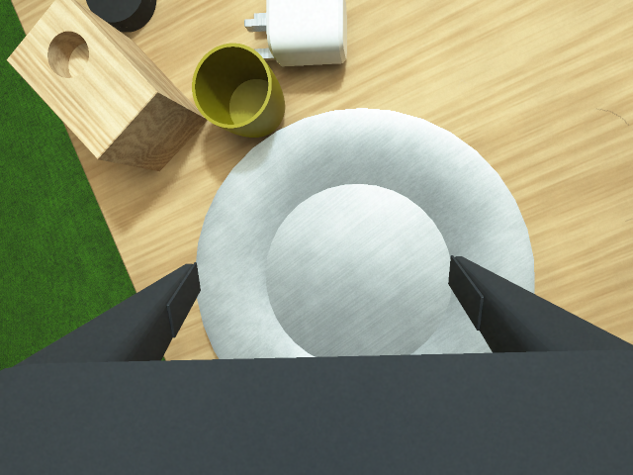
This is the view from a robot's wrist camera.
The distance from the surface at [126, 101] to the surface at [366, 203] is 15.1 centimeters.
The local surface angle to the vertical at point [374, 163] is 70°.
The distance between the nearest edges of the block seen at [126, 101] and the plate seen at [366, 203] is 4.1 centimeters.
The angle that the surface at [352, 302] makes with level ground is 0°.
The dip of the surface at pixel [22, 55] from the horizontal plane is 0°.
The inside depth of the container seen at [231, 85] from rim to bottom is 4.7 centimeters.
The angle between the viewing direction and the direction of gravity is 9°.
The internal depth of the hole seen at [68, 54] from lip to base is 1.6 centimeters.
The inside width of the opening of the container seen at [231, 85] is 4.3 centimeters.
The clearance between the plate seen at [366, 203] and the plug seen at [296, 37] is 3.0 centimeters.
